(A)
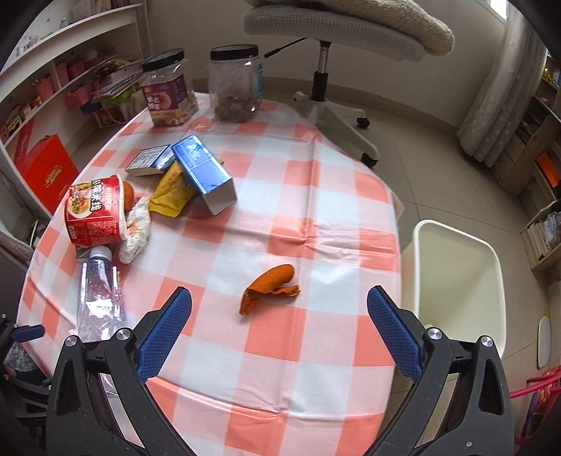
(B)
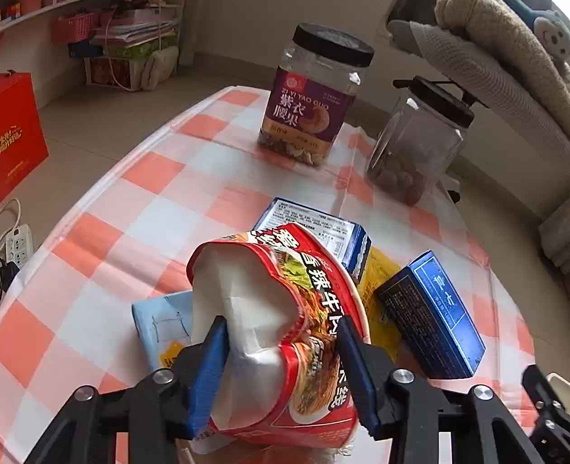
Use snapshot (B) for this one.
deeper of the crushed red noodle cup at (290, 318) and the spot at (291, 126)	spot at (291, 126)
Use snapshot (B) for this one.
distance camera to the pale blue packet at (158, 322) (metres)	0.16
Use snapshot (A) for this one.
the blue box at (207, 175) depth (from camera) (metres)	0.23
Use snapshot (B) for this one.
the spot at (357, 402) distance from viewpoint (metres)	0.08
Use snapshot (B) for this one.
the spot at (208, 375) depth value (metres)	0.08
